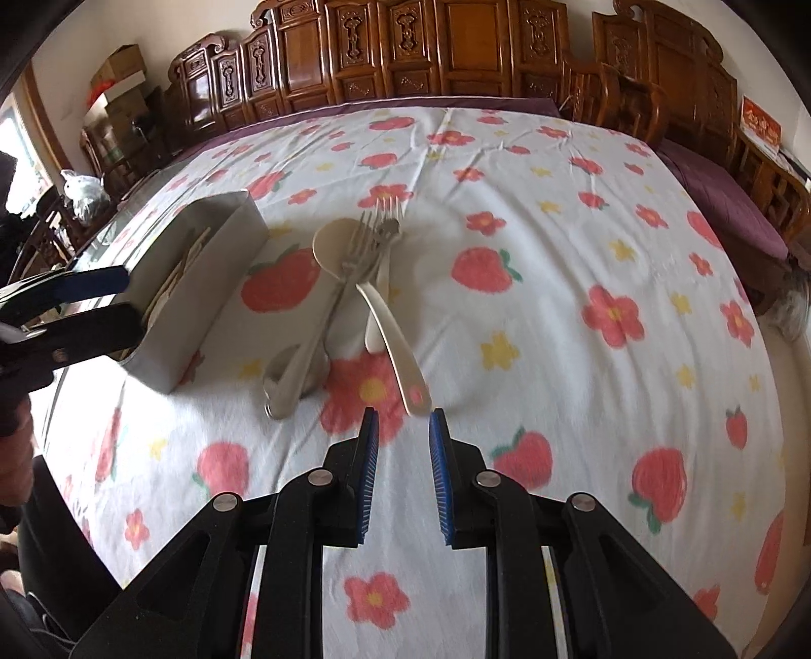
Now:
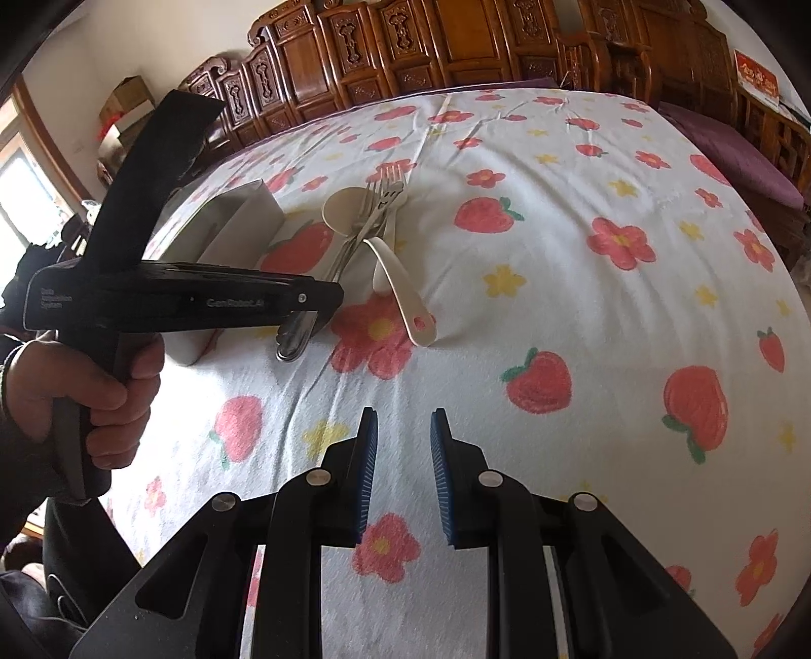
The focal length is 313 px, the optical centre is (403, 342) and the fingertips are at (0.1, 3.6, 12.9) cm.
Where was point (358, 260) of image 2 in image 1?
[348, 307]
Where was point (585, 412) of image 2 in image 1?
[562, 490]
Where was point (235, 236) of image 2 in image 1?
[217, 256]
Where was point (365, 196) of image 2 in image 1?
[358, 230]
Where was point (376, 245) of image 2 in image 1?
[369, 294]
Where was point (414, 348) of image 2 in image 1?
[406, 417]
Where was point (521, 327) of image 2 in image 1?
[512, 404]
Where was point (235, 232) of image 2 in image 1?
[218, 251]
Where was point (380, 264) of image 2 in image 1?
[374, 318]
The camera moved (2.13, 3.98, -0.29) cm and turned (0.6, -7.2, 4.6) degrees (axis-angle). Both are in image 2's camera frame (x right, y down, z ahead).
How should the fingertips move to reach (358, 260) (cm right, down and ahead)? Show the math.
Same point in image 1: (348, 307)
Lens distortion: small
Without the rotation = (348, 307) rotated by (-0.6, 7.2, -4.6) degrees = (385, 314)
Parallax in y = 314 - 260 = 54 px
Pixels from centre = 314 - 342 = -28 px
Depth = (focal length * move down - pixels from centre * move ahead) / parallax = (313 * 3.98 - (-28) * (-0.29)) / 54 = (1245.74 - 8.12) / 54 = 1237.62 / 54 = 22.9 cm
Right of the camera: about -3.5 cm
Down from the camera: about -6.2 cm
From the fingertips = (right, down, depth) - fingertips = (-3.5, -6.2, 22.9) - (0.1, 3.6, 12.9) = (-3.6, -9.8, 10.0) cm
Is that point where the fingertips would close? no
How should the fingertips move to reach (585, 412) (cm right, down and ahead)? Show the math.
Same point in image 1: (562, 490)
Lens distortion: too large to triangulate
Depth: about 12.9 cm
Right of the camera: about 8.7 cm
Down from the camera: about 3.4 cm
From the fingertips = (right, down, depth) - fingertips = (8.7, 3.4, 12.9) - (0.1, 3.6, 12.9) = (8.6, -0.2, 0.0) cm
Is that point where the fingertips would close? no
